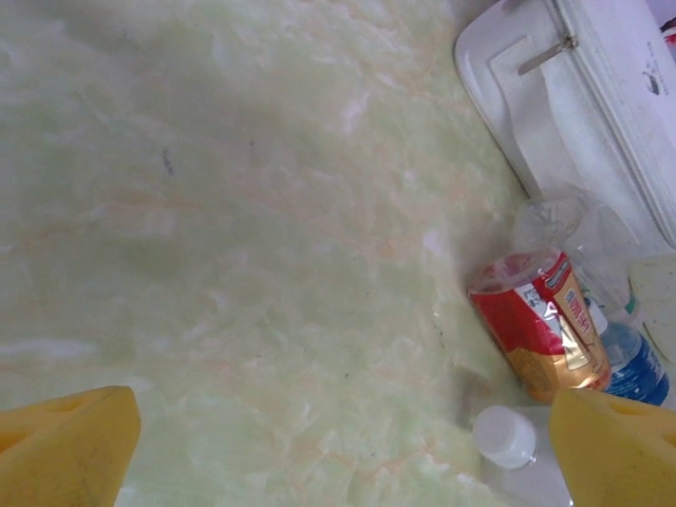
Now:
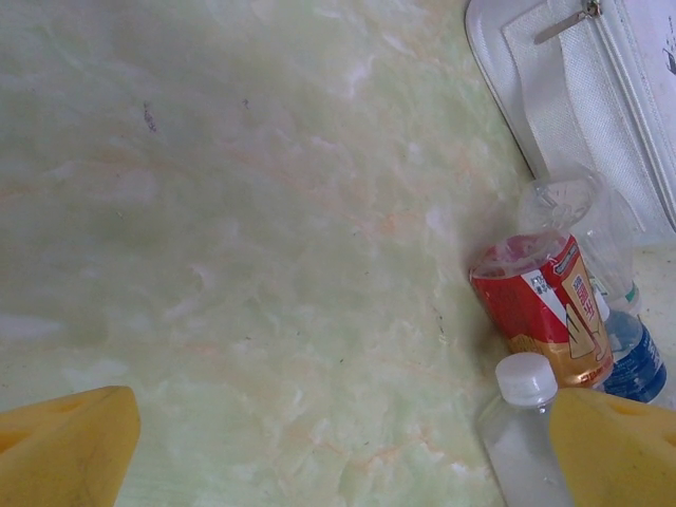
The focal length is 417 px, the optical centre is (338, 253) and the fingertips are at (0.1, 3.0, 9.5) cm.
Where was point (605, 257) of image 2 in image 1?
[599, 270]
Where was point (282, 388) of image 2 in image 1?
[291, 402]
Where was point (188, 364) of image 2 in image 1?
[205, 381]
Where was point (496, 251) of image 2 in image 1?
[494, 269]
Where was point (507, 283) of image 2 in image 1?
[502, 298]
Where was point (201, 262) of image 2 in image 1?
[215, 288]
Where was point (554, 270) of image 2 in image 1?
[545, 284]
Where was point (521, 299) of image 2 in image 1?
[515, 313]
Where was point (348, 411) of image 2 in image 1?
[354, 423]
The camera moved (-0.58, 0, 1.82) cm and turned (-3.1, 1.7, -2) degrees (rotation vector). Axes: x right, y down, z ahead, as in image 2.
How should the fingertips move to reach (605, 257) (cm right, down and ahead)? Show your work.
Same point in image 1: (599, 270)
Lens distortion: small
Corrected for the turn = (599, 270) rotated by (3.1, -1.7, 2) degrees = (581, 256)
Parallax in x = 581 − 605 = -24 px
Pixels from centre = 581 − 338 = 243 px
Depth = (focal length × move right − pixels from centre × move ahead) ÷ parallax = (417 × (-0.58) − 243 × 1.82) ÷ (-24) = (-241.86 − 442.26) ÷ (-24) = -684.12 ÷ (-24) = 28.5 cm
Right of the camera ≈ 18.5 cm
Down from the camera ≈ 0.3 cm
Offset = (right, down, depth) − fingertips = (18.5, 0.3, 28.5) − (0.1, 3.0, 9.5) = (18.4, -2.7, 19.0) cm
Would the fingertips close on that exact spot? no
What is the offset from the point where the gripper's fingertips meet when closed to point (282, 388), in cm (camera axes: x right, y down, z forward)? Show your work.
Same point in image 1: (291, 402)
Lens distortion: small
Corrected for the turn = (291, 402) rotated by (3.1, -1.7, 2) degrees = (275, 376)
Parallax in y = 376 − 388 = -12 px
Pixels from centre = 376 − 253 = 123 px
Depth = (focal length × move down − pixels from centre × move ahead) ÷ parallax = (417 × 0 − 123 × 1.82) ÷ (-12) = (0 − 223.86) ÷ (-12) = -223.86 ÷ (-12) = 18.7 cm
Right of the camera = (x − centre x) × depth ÷ focal length = (282 − 338) × 18.7 ÷ 417 = -2.5 cm
Down from the camera = (y − centre y) × depth ÷ focal length = (388 − 253) × 18.7 ÷ 417 = 6.1 cm
Offset = (right, down, depth) − fingertips = (-2.5, 6.1, 18.7) − (0.1, 3.0, 9.5) = (-2.6, 3.1, 9.2) cm
Would the fingertips close on that exact spot? no
